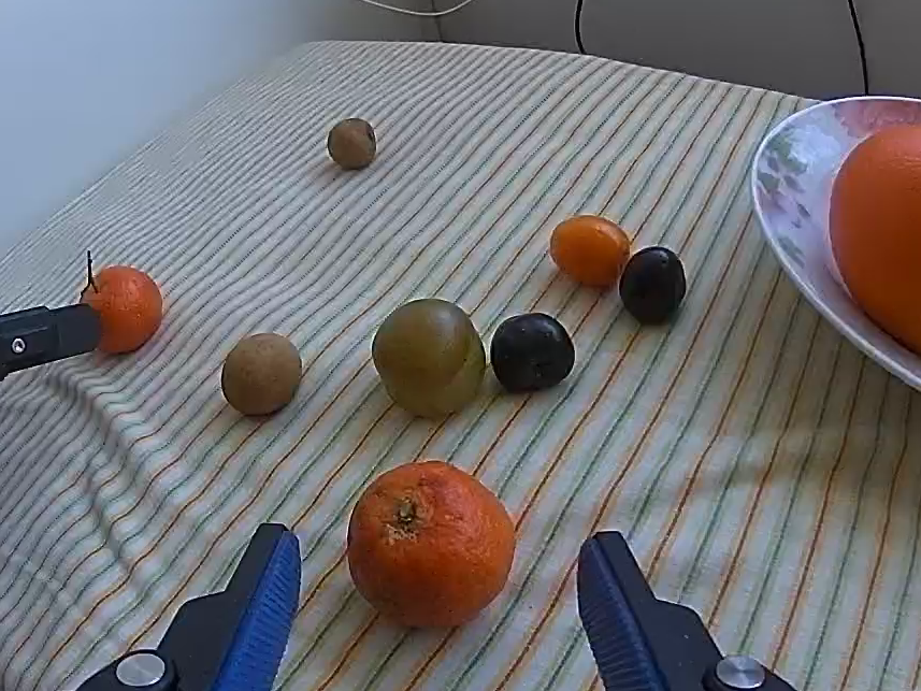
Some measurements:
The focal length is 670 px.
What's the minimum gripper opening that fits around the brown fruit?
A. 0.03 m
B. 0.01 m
A

